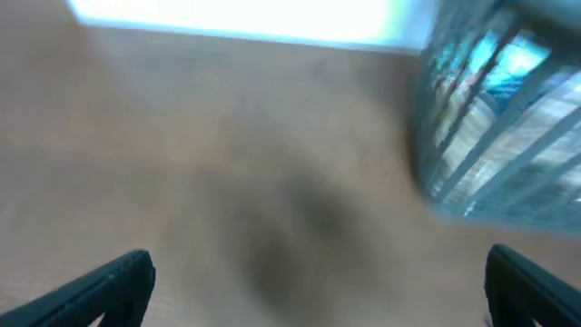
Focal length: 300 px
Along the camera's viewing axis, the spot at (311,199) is 40.0cm out.
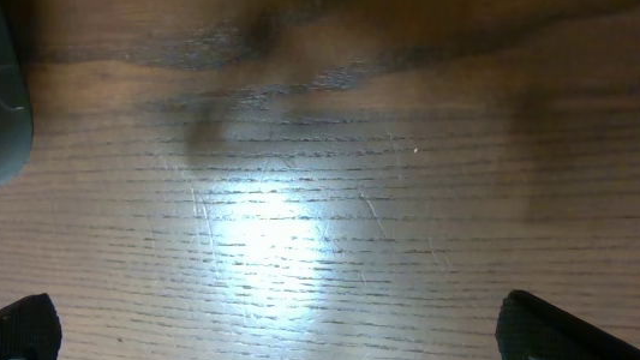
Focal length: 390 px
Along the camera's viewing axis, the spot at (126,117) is 13.1cm out.
